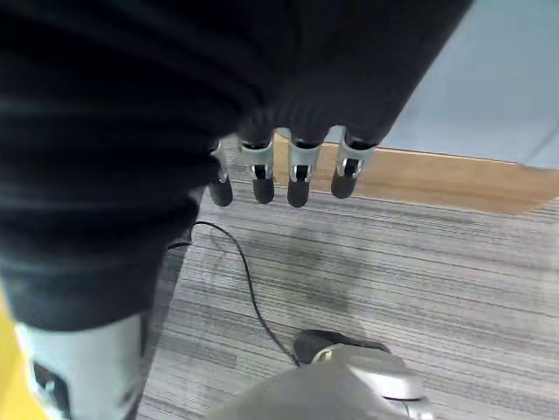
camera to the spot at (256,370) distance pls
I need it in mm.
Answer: Roughly 543 millimetres.
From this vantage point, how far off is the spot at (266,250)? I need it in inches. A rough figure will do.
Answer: Roughly 24 inches.
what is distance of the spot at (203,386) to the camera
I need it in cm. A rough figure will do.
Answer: Roughly 56 centimetres.
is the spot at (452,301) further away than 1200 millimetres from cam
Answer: No.
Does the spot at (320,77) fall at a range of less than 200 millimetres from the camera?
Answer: Yes.
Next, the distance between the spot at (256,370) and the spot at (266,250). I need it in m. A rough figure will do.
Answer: Roughly 0.24 metres.
